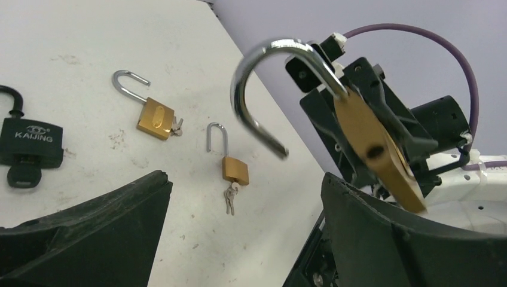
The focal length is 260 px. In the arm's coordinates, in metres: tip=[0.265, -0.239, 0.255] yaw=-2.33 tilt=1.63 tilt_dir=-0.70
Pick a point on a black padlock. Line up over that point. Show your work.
Black padlock: at (30, 143)
Spot straight below the gripper: (98, 275)
Offset right in the image ≈ -0.123 m
Offset up in the image ≈ 0.096 m
Image right, in the arm's axes = (cos(yaw), sin(yaw)) = (cos(-2.33), sin(-2.33)) = (-0.688, -0.725)
Image up, in the arm's axes = (-sin(yaw), cos(yaw)) = (0.725, -0.688)
Move = offset right × image right + offset up × image up = -0.123 × (-0.688, -0.725) + 0.096 × (0.725, -0.688) = (0.154, 0.023) m
New position = tip + move = (0.265, -0.239) + (0.154, 0.023) = (0.419, -0.216) m
Distance to move = √(0.154² + 0.023²) = 0.156 m
Lined up to begin with (within 0.02 m)? 0.156 ≥ 0.02, so no
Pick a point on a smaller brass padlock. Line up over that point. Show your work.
Smaller brass padlock: at (235, 168)
Spot straight below the gripper: (98, 275)
Offset right in the image ≈ 0.155 m
Offset up in the image ≈ 0.222 m
Image right, in the arm's axes = (cos(yaw), sin(yaw)) = (cos(-2.33), sin(-2.33)) = (-0.688, -0.725)
Image up, in the arm's axes = (-sin(yaw), cos(yaw)) = (0.725, -0.688)
Move = offset right × image right + offset up × image up = 0.155 × (-0.688, -0.725) + 0.222 × (0.725, -0.688) = (0.054, -0.265) m
New position = tip + move = (0.265, -0.239) + (0.054, -0.265) = (0.319, -0.504) m
Distance to move = √(0.054² + (-0.265)²) = 0.270 m
Lined up to begin with (within 0.02 m)? 0.270 ≥ 0.02, so no
